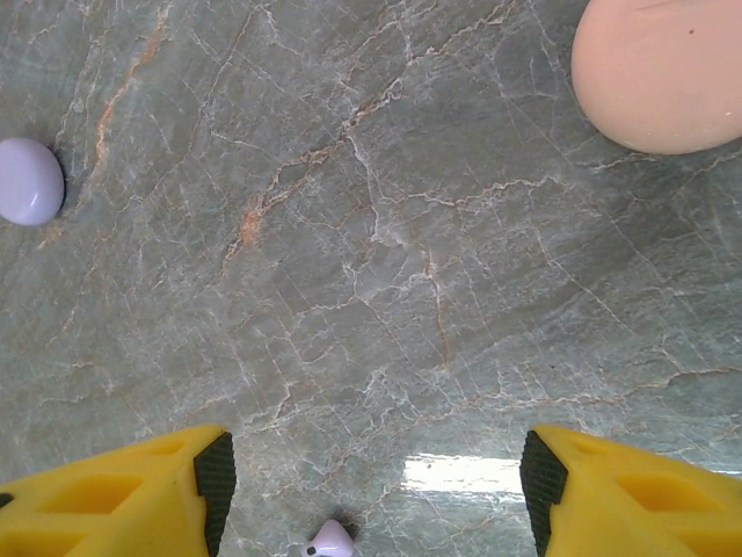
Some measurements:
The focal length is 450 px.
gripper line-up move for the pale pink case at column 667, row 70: Right: 66 mm and up: 70 mm
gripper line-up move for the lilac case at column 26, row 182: Left: 194 mm and up: 9 mm
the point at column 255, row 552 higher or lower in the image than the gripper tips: Lower
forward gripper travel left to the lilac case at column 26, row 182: 177 mm
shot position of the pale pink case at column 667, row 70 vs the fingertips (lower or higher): Higher
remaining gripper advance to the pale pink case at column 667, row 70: 43 mm
